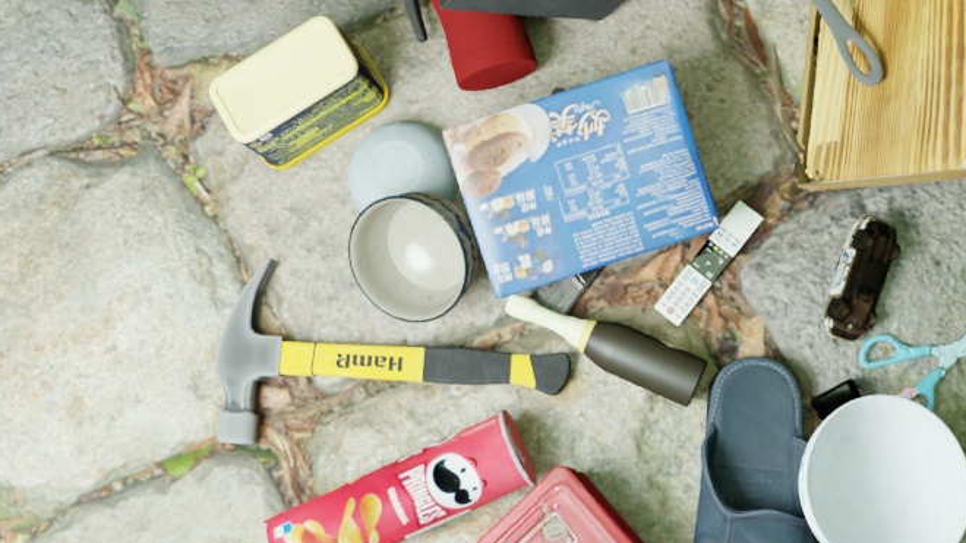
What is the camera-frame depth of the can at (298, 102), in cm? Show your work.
Edges: (231, 136), (365, 52)
Real size across the line of sight ≈ 14.4 cm
Size in the image = √((365 − 231)² + (136 − 52)²) = 158 px
Focal length ≈ 1340 px
Depth = focal length × real size / size in the image = 1340 × 14.4 / 158 = 122.1 cm
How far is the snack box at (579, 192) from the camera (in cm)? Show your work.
Edges: (469, 215), (695, 142)
Real size across the line of sight ≈ 20.7 cm
Size in the image = √((695 − 469)² + (215 − 142)²) = 237 px
Depth = focal length × real size / size in the image = 1340 × 20.7 / 237 = 117.0 cm
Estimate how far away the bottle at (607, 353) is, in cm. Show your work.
Edges: (505, 299), (699, 385)
Real size across the line of sight ≈ 18.7 cm
Size in the image = √((699 − 505)² + (385 − 299)²) = 212 px
Depth = focal length × real size / size in the image = 1340 × 18.7 / 212 = 118.2 cm
